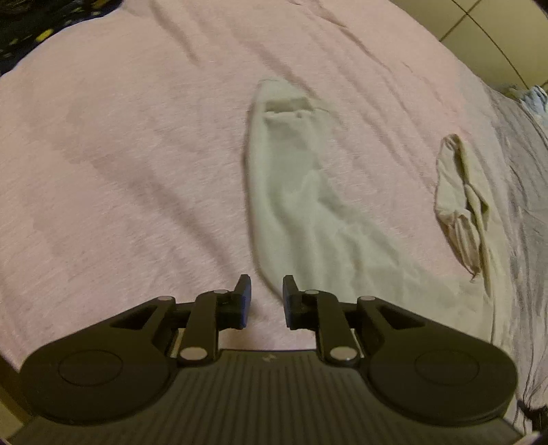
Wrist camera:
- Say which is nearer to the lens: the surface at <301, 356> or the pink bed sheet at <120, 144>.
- the surface at <301, 356>
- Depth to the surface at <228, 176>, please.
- about 23.5 centimetres
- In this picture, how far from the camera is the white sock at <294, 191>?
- about 25.0 centimetres
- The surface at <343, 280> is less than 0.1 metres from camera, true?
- no
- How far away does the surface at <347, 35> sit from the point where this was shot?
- about 38.6 centimetres
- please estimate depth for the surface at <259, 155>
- about 25.2 centimetres
